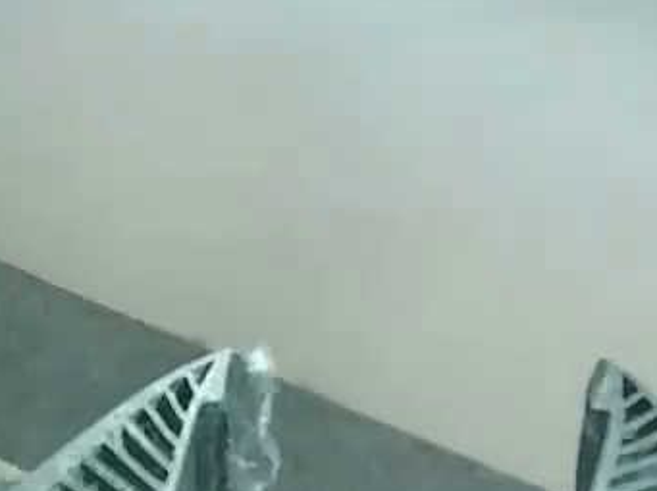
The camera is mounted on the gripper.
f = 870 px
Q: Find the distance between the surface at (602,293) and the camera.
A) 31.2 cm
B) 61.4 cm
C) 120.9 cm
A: A)
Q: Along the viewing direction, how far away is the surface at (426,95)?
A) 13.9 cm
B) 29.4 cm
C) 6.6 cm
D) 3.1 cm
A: B)
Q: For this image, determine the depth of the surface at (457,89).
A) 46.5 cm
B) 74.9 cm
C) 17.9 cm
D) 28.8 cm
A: D)
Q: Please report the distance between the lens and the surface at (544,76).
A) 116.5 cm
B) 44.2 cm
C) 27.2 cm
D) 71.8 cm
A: C)
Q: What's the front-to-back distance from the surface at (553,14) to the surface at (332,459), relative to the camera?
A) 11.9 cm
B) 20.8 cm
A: A)
